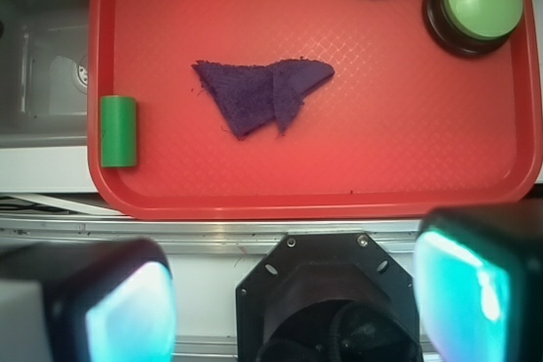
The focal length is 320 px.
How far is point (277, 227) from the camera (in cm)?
28.1
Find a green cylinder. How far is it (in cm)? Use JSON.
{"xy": [118, 131], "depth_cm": 26.5}
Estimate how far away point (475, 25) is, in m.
0.262
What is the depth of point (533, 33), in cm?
28.7
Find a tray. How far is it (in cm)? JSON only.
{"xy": [313, 188], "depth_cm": 28.7}
